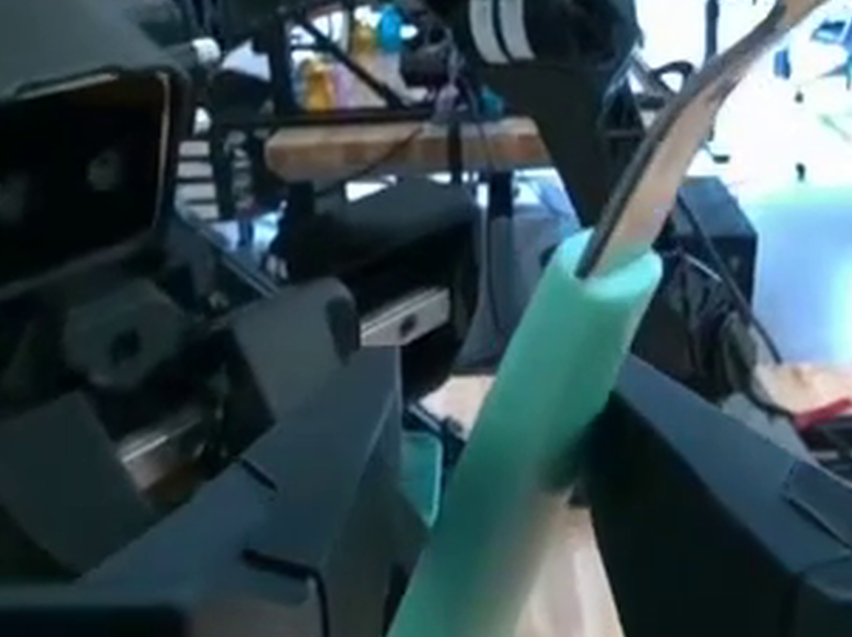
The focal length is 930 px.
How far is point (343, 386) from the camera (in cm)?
9.3
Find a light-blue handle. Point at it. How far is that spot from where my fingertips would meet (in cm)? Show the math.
Where the fingertips would meet: at (511, 396), depth ≈ 10.9 cm
Light-blue handle: at (570, 346), depth ≈ 9.1 cm
Ahead = object depth − fingertip depth = 9.1 − 10.9 = -1.8 cm
Right of the fingertips ≈ 0.4 cm
Down from the fingertips ≈ -0.8 cm
Total distance = √(ahead² + right² + down²) = √((-1.8)² + 0.4² + (-0.8)²) = 2.0 cm
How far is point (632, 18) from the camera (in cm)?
41.7
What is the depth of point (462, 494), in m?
0.10
